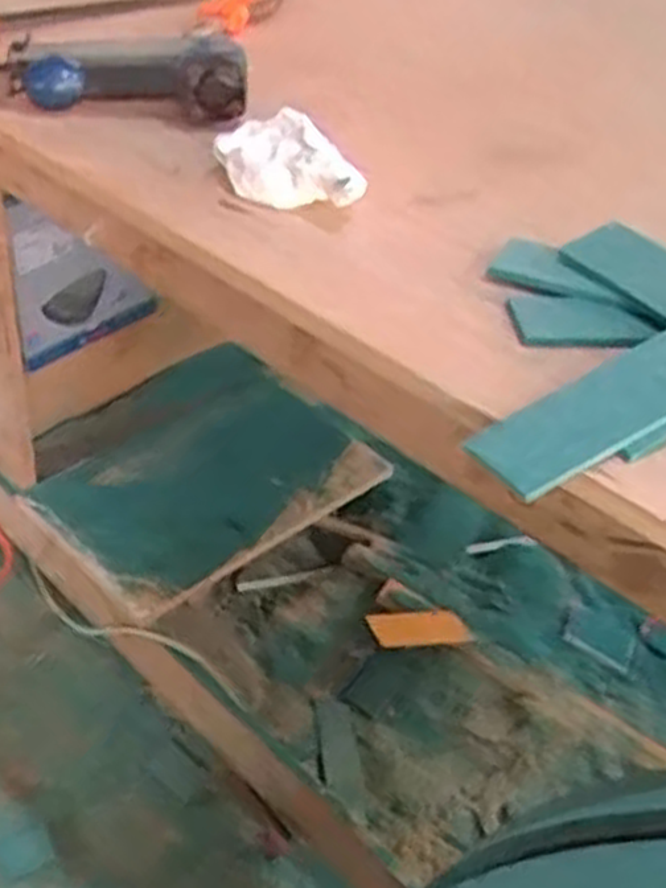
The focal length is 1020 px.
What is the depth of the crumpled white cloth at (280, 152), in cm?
78.5
